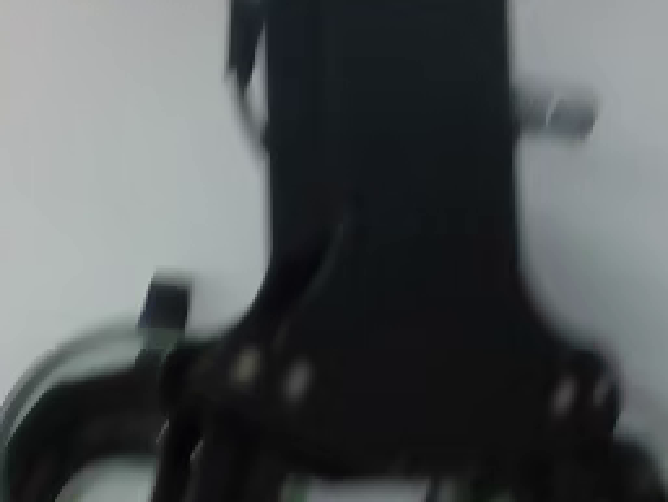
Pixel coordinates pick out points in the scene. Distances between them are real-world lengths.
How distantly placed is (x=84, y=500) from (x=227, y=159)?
11.4cm

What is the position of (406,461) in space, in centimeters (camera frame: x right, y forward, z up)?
(1.3, 27.6, -3.7)

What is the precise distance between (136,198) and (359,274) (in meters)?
0.190

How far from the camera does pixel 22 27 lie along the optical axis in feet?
1.553

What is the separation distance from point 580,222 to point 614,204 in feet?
0.046

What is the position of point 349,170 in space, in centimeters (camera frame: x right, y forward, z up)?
(0.3, 28.1, 1.4)

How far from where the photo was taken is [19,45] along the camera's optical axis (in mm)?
470

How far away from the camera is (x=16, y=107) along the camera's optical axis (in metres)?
0.461

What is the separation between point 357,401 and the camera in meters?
0.273

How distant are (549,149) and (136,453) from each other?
0.550 ft

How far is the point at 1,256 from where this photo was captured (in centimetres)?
43.8

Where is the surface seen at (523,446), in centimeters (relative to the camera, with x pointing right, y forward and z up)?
(3.5, 28.5, -3.6)

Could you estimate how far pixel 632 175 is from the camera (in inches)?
19.64

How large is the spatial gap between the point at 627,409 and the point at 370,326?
6.99 inches

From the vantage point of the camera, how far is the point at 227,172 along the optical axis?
1.529 ft

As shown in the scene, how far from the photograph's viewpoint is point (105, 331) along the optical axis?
1.328 feet

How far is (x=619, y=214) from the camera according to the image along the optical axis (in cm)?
49.1
